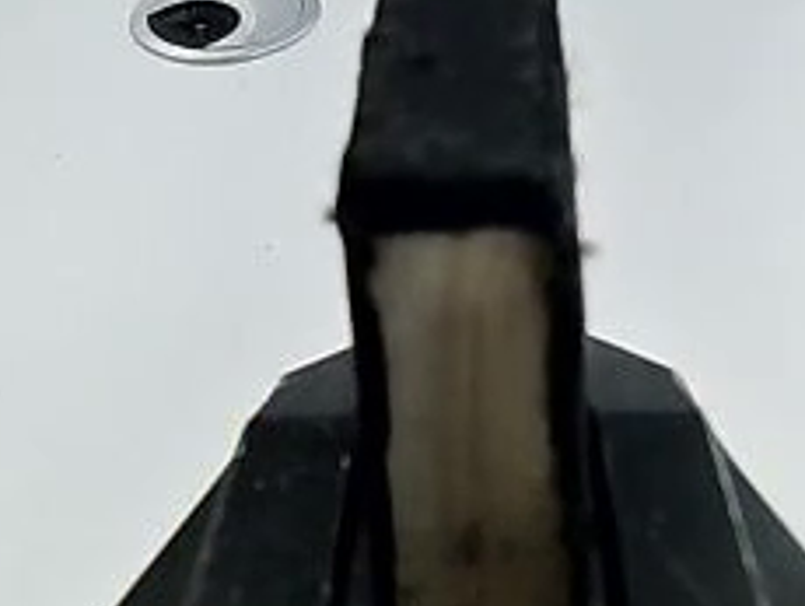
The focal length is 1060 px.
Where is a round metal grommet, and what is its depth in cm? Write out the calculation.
Pixel: (236, 12)
Edges: (134, 14), (316, 14)
Apparent size = 316 − 134 = 182 px
Actual size ≈ 5.0 cm
Distance = focal length × actual size / apparent size = 1060 × 5.0 / 182 = 29.1 cm
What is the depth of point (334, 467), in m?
0.072
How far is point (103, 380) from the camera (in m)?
0.209
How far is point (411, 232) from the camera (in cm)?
5.9
